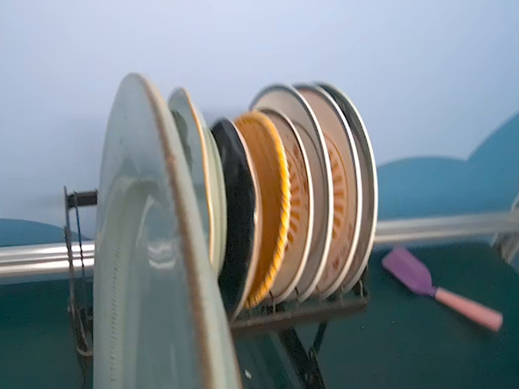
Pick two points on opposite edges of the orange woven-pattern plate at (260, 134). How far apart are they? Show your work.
True size ≈ 14.4 cm
Opposite edges: (258, 112), (271, 286)
Apparent size = √((271 − 258)² + (286 − 112)²) = 174 px
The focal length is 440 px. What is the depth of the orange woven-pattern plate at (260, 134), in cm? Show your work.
Depth = focal length × true size ÷ apparent size = 440 × 14.4 ÷ 174 = 36.4 cm
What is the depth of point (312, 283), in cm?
38.0
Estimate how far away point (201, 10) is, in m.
0.53
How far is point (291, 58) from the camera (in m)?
0.60
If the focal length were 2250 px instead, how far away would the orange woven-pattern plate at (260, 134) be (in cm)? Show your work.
Depth = focal length × true size ÷ apparent size = 2250 × 14.4 ÷ 174 = 186.2 cm
